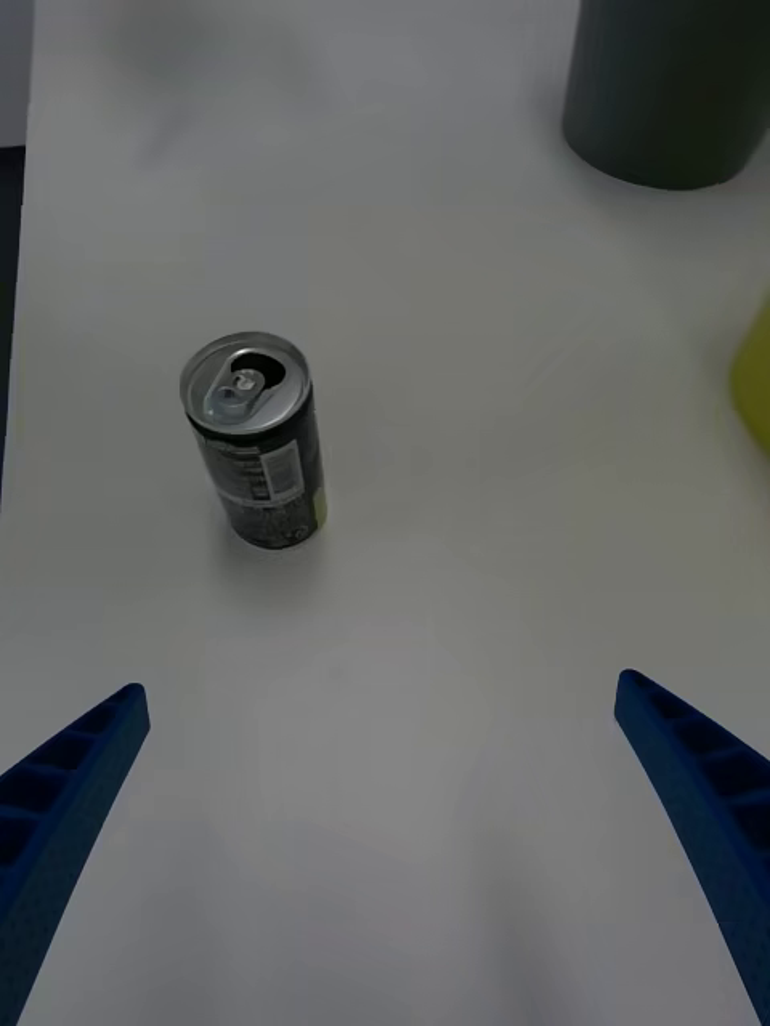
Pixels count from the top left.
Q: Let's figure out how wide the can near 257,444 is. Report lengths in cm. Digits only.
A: 4.9
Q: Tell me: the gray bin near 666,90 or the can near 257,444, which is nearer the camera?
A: can
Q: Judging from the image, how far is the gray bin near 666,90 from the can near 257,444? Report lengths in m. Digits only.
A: 0.400
